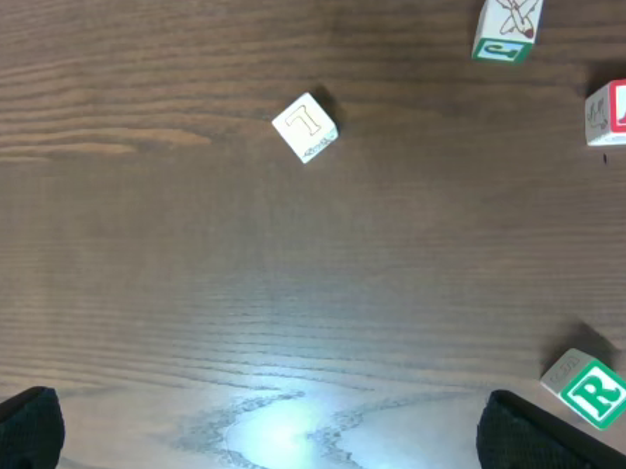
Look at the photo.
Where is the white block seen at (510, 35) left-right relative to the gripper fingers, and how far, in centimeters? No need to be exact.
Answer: right 14 cm
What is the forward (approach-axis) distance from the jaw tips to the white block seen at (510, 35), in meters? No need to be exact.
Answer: about 0.22 m
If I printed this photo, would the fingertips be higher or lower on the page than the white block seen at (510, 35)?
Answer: lower
